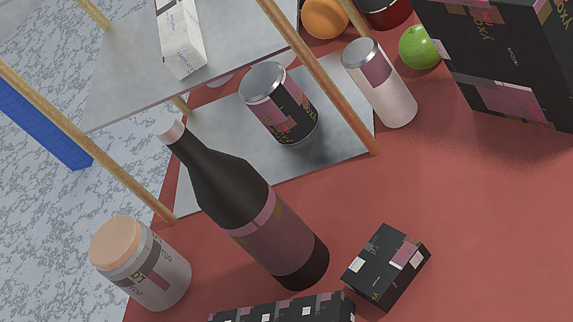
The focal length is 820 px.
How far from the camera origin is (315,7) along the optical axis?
1263mm

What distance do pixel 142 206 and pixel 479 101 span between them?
195.2 centimetres

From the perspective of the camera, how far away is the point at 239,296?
3.547 feet

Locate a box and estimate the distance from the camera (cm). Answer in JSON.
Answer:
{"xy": [385, 267], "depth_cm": 94.7}

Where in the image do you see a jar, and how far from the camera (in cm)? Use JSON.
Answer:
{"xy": [140, 262], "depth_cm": 106.9}

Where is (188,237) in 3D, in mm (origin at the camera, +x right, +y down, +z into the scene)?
(-144, 112, 1205)

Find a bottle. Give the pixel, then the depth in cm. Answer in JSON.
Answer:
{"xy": [247, 209], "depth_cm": 91.9}

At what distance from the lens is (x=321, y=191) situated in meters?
1.119

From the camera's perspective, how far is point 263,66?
3.806 feet

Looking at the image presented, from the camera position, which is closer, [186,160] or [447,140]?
[186,160]

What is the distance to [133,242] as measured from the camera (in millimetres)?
1060

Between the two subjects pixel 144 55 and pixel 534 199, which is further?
pixel 144 55

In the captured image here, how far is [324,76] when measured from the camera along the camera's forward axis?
1.000 m

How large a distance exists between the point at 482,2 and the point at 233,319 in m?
0.477

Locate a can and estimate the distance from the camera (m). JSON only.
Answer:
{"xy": [379, 82], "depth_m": 1.047}

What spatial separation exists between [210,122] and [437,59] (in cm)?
40.0

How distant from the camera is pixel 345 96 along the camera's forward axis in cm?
120.3

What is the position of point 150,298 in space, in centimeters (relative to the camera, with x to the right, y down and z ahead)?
(-18.4, 18.6, 110.9)

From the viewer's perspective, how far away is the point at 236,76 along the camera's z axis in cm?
138.7

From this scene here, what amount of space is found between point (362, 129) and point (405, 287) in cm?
22.5

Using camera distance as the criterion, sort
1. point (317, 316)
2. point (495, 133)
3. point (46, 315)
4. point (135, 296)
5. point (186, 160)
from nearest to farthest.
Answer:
point (186, 160) → point (317, 316) → point (495, 133) → point (135, 296) → point (46, 315)
